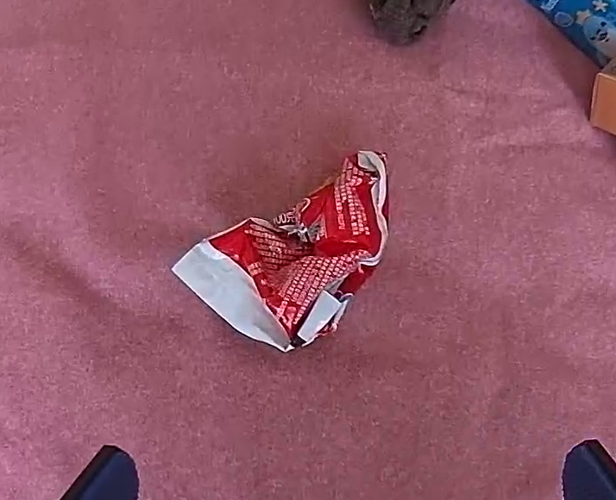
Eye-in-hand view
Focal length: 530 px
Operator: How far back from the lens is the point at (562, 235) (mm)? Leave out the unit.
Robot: 256
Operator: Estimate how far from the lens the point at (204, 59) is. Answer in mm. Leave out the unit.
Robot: 273
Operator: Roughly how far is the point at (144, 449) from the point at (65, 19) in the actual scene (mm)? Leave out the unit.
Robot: 249
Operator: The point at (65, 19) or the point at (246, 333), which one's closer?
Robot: point at (246, 333)
